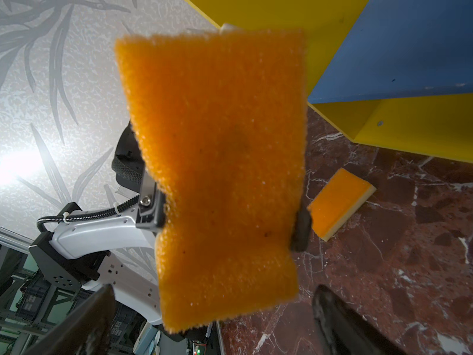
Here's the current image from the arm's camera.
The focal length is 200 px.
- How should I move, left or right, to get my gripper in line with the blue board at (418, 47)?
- Should be right.
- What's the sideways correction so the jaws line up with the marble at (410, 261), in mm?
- About 247 millimetres right.
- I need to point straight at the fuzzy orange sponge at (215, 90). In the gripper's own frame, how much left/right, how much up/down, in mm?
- You'd move 1 millimetre right and 83 millimetres up.
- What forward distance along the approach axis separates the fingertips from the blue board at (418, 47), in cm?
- 18.4 centimetres or so.
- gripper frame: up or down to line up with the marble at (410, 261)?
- You'd move down.
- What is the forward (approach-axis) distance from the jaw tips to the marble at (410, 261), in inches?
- It's 4.7 inches.
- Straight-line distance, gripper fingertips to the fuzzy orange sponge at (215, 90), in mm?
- Estimated at 83 millimetres.
